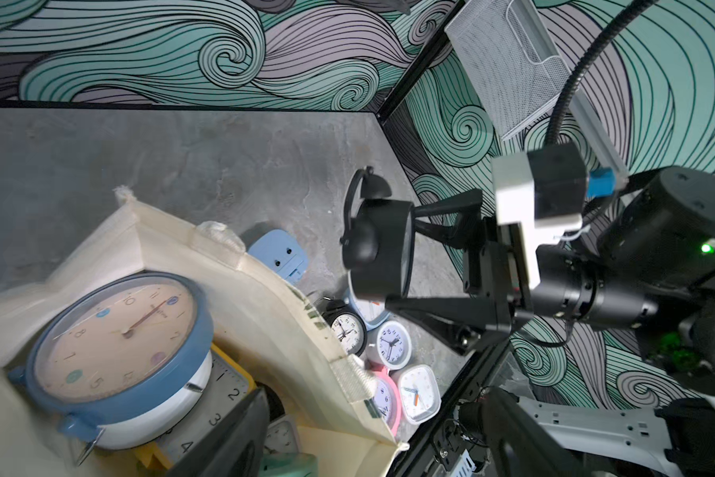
how far is the blue-rimmed alarm clock at (117, 368) in front of gripper along the direction its pointing
Use centimeters. Answer in JSON. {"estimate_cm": 8.8}
How much lateral travel brings the tool tip in line with the blue-rimmed alarm clock at (117, 368) in centimeters? Answer in JSON. Use signs: + is right. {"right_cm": -21.1}
